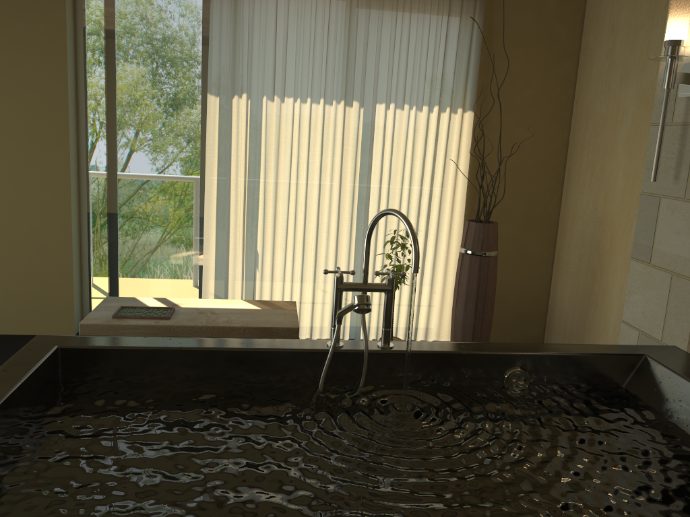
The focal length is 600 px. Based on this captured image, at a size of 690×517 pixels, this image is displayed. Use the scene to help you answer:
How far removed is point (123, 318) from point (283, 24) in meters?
2.02

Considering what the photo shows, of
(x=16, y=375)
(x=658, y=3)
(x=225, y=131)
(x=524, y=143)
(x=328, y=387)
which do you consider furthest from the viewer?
(x=524, y=143)

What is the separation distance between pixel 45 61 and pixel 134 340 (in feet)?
8.46

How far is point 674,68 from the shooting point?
2.40 meters

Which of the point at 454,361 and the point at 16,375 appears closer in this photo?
the point at 16,375

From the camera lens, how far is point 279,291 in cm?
406

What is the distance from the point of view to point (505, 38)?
394 cm

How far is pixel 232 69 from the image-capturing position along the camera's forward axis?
3734 mm

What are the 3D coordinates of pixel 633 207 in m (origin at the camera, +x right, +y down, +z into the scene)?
(1.62, -0.24, 3.36)

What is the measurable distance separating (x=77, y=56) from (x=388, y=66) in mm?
1988

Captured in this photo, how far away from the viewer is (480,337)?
3454 mm

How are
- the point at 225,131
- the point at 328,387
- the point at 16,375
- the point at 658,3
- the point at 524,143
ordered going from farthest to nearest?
the point at 524,143 → the point at 225,131 → the point at 658,3 → the point at 328,387 → the point at 16,375

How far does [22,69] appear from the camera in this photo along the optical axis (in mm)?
3638

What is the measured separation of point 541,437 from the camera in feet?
5.32

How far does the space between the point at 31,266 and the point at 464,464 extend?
11.0 feet

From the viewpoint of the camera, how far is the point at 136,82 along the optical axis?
389 cm

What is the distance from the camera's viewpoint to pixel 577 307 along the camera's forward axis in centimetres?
393

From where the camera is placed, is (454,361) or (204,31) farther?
(204,31)

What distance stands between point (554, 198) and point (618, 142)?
73 centimetres

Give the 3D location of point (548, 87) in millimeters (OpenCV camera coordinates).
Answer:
(1370, -1095, 4030)

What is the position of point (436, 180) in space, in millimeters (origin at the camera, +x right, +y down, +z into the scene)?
(618, -462, 4017)

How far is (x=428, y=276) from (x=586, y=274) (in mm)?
1023
